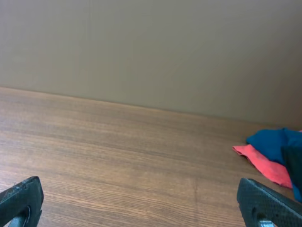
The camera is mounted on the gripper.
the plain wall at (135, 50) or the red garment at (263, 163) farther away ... plain wall
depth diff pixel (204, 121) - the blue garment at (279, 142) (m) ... 0.129
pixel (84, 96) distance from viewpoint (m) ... 0.628
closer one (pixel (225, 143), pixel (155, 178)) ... pixel (155, 178)
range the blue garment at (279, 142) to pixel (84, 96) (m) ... 0.532
